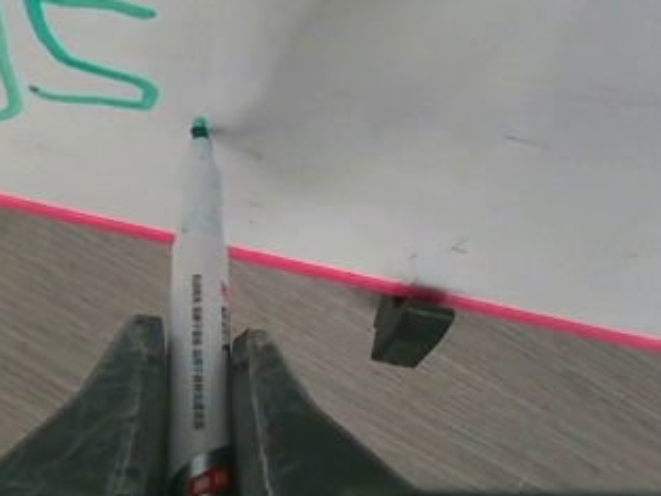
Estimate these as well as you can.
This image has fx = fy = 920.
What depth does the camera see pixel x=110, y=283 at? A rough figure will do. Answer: Maybe 27 cm.
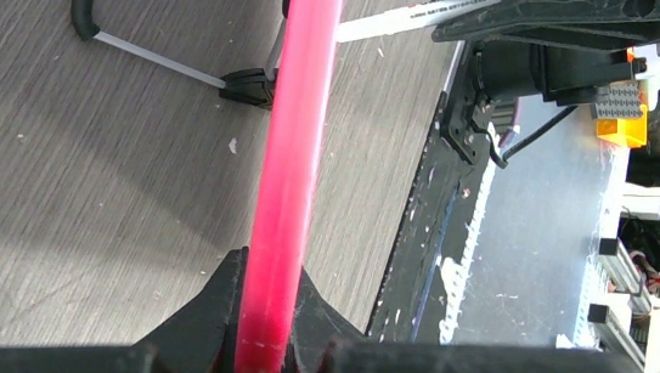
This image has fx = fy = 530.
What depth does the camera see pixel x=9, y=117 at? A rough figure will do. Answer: Maybe 23 cm.
